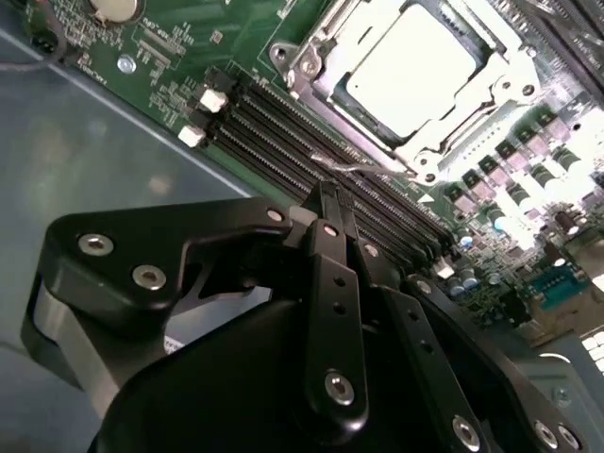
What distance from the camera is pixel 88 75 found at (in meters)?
0.171

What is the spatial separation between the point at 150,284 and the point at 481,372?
83 mm

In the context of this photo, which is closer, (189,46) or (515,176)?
(189,46)

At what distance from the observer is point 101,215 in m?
0.081

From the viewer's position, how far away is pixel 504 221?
0.193 metres

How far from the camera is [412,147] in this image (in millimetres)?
175

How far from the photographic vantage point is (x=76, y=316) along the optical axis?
7.0cm

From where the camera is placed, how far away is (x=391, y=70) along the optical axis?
0.155m

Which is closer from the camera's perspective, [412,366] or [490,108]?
[412,366]

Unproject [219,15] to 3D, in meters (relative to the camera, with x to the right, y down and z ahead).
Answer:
(-0.034, -0.086, 0.154)

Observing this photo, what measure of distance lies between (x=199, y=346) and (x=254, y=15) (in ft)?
0.449

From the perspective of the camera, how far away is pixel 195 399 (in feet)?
0.197

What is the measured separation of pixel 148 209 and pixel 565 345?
0.227 metres

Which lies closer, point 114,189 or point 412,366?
point 412,366

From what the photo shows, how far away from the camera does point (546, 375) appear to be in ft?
0.619

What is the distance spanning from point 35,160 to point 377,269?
0.181 metres

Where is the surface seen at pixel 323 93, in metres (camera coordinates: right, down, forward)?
(0.010, -0.056, 0.163)

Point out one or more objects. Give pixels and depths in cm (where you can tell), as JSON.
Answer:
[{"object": "silver cpu cover", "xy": [308, 68], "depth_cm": 15.8}, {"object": "wire", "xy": [346, 168]}]
